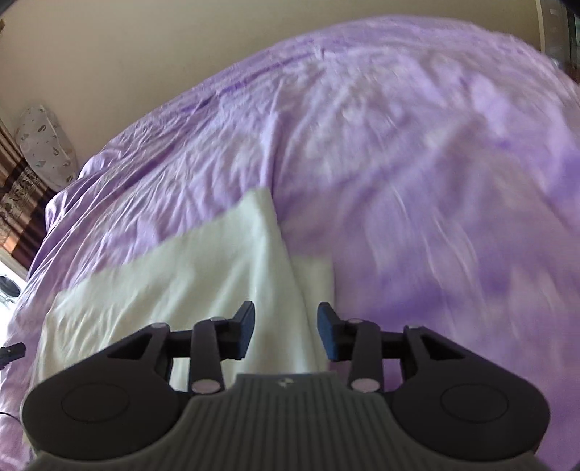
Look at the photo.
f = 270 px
Comparing how far the spot at (325,83) and the spot at (181,147) are from the camera, the farther is the spot at (181,147).
In this photo, of the spot at (415,206) and the spot at (162,116), the one closer to the camera is the spot at (415,206).
Compared with the spot at (486,229), the spot at (235,148) is farther from the lens by 240 mm.
Measured in 3D, the distance from the spot at (325,83) to the spot at (162,116) is 549 mm.
Along the camera's viewing axis, the spot at (368,229) is 230 mm out.
The Euclidean distance from the spot at (181,147) to the spot at (415,206) measures 501 mm.
